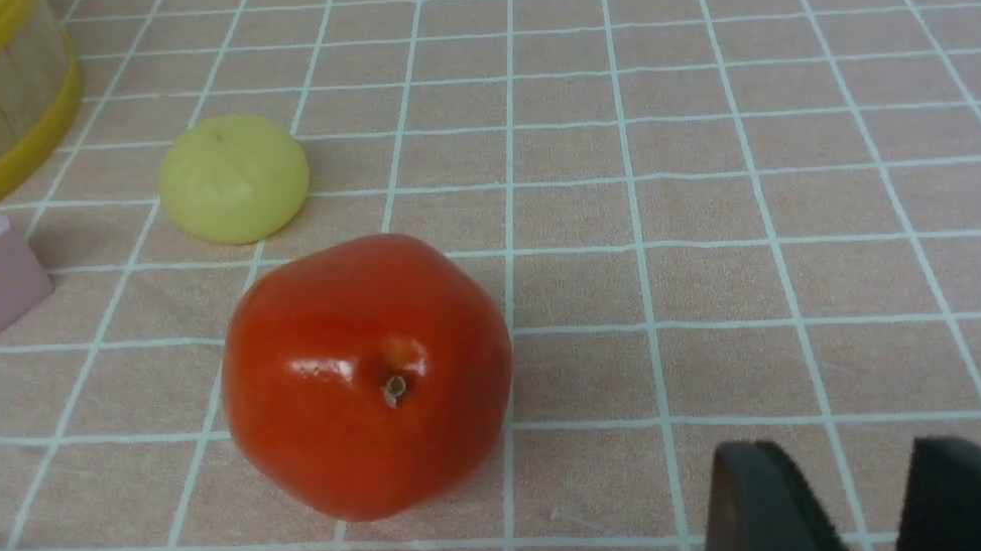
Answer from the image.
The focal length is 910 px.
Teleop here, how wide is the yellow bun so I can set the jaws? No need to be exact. 0.06m
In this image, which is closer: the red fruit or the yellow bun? The red fruit
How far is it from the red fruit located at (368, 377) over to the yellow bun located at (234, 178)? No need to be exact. 0.15m
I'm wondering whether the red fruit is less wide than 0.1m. Yes
